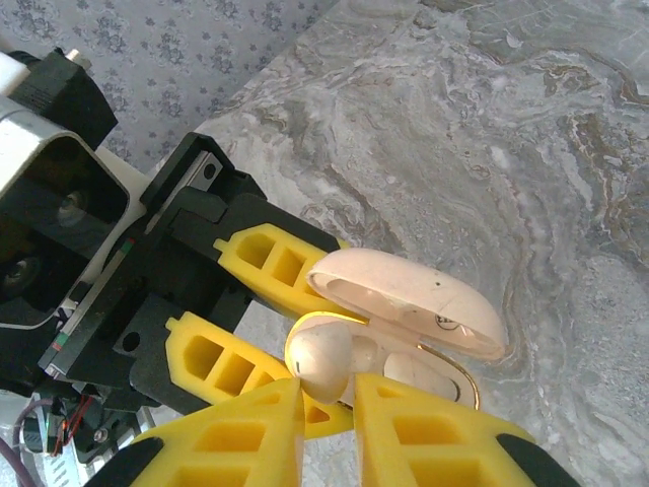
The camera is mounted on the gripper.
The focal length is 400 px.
(1) Report the vector from the camera to the earbud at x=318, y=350 as three numbers in cm, with axes x right, y down, z forward.
Solution: -0.2, 2.5, 9.3
(2) quick one: x, y, z of the lid from the camera in cm? axes x right, y down, z forward.
Solution: 1.5, 1.1, 10.0
